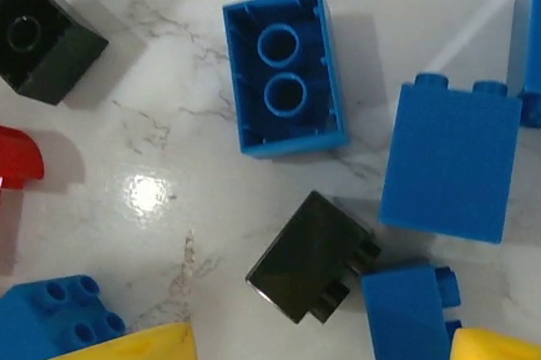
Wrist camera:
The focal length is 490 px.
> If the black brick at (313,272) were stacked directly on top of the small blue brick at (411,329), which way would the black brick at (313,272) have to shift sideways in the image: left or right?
Right
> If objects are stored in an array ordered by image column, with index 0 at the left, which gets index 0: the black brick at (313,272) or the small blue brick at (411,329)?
The black brick
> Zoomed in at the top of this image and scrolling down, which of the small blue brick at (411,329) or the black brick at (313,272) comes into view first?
The black brick
